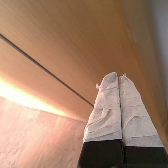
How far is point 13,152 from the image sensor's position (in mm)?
1029

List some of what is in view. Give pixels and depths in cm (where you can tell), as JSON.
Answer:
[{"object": "tan wood-grain door", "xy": [46, 36]}, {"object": "wooden floor", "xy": [13, 149], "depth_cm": 103.5}]

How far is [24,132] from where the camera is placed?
104.6 centimetres

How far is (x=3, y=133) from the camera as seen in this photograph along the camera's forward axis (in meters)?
1.12

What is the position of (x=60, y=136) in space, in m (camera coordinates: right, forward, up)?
(-0.118, 0.921, -0.269)

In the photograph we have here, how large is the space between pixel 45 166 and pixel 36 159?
68 millimetres

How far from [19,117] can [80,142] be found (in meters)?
0.45

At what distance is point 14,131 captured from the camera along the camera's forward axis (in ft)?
3.55

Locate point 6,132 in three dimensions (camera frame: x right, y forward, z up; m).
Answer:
(-0.464, 1.111, -0.290)

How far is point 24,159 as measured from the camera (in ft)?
3.19

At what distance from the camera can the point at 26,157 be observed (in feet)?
3.18

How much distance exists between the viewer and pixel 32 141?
997 mm

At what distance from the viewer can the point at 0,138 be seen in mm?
1113
